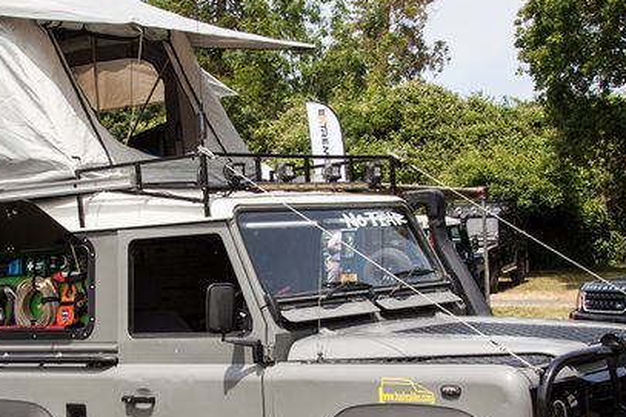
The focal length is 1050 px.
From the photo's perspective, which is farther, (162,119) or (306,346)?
(162,119)

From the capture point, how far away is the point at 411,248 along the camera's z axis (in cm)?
633

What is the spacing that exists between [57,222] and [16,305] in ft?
2.26

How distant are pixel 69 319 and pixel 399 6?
39.2 m

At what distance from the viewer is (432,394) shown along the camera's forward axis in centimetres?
456

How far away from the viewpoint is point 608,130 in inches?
986

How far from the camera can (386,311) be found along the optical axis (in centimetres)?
579

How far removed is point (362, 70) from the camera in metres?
40.2

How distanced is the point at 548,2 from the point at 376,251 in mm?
19985

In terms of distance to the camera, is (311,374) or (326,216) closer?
(311,374)

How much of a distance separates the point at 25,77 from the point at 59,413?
2.31 metres

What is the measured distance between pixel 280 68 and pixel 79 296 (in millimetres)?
33196

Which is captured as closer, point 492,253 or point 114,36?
point 114,36

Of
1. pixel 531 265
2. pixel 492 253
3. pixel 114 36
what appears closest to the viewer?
pixel 114 36

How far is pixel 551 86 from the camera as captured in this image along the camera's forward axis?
25.6 m

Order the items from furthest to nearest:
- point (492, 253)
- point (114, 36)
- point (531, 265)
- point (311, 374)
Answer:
point (531, 265)
point (492, 253)
point (114, 36)
point (311, 374)

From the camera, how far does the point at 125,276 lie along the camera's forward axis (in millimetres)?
5738

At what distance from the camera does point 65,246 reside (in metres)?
6.26

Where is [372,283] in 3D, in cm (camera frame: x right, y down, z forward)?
(33, 42, 588)

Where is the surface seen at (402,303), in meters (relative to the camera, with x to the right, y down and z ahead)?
(0.50, 0.53, 5.89)

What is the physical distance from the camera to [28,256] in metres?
6.48

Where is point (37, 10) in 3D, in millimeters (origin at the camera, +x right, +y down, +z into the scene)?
(-1822, -1314, 6945)

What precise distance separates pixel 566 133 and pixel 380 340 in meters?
21.6
